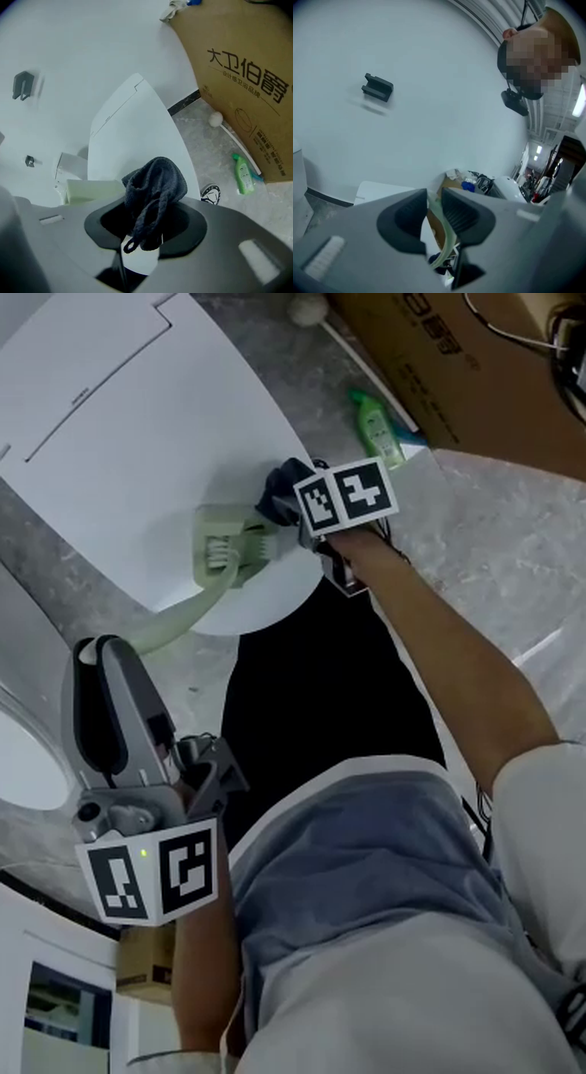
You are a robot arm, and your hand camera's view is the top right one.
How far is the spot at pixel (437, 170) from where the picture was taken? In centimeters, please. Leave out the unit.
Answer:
79.7
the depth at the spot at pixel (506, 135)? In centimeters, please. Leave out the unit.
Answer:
123.0
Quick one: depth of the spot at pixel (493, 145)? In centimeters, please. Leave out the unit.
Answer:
110.2
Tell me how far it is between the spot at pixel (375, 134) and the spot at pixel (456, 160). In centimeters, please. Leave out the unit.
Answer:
74.9
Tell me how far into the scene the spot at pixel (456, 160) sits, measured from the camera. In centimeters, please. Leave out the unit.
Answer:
87.0
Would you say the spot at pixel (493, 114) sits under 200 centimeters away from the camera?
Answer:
yes
